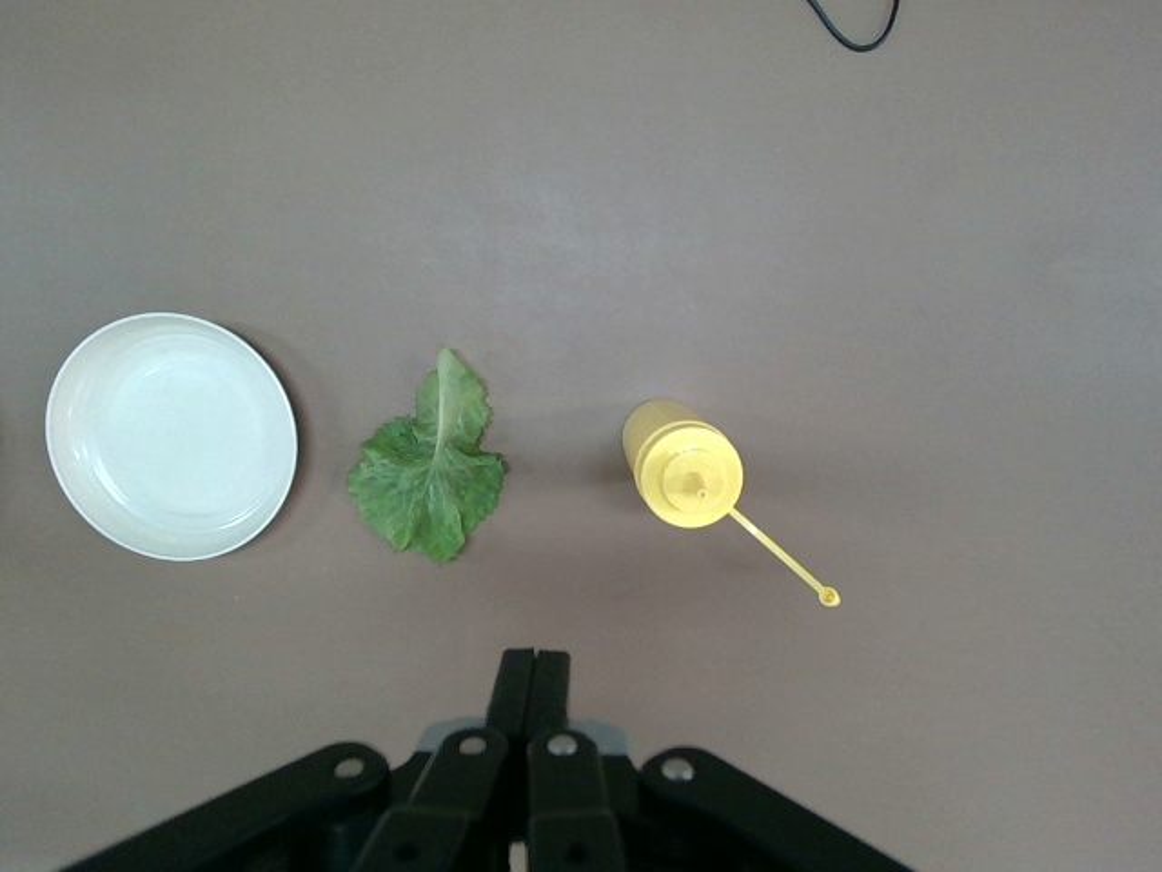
Shifting the green lettuce leaf which way, right or left in the camera view, would widen the horizontal gap between it and the yellow squeeze bottle at x=683, y=467?

left

To shift a digital zoom from framing the yellow squeeze bottle at x=683, y=467 to framing the green lettuce leaf, which horizontal direction must the view pan in the image, left or right?

left

To slide the cream-white plate at x=173, y=436 to the horizontal centre of the photo, which way should it move, left or right?

right

